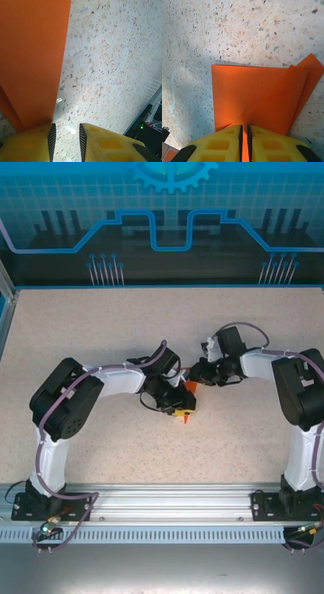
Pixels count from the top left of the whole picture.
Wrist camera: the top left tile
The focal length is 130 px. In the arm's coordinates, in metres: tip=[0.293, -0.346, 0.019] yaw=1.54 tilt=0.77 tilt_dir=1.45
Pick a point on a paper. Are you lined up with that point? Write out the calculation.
Paper: pixel (18, 50)
Where the gripper would land, going straight down: (58, 122)
Error right in the image ≈ -0.021 m
Error up in the image ≈ 0.060 m
Image right, in the arm's axes = (cos(yaw), sin(yaw)) = (cos(1.54), sin(1.54)) = (0.031, 1.000)
Image up, in the arm's axes = (-sin(yaw), cos(yaw)) = (-1.000, 0.031)
Move = error right * image right + error up * image up = -0.021 * (0.031, 1.000) + 0.060 * (-1.000, 0.031) = (-0.061, -0.019) m
New position = tip + move = (0.293, -0.346) + (-0.061, -0.019) = (0.232, -0.365) m
Length of the move = sqrt((-0.061)^2 + (-0.019)^2) = 0.064 m
Lined up (within 0.02 m)? 0.064 >= 0.02, so no
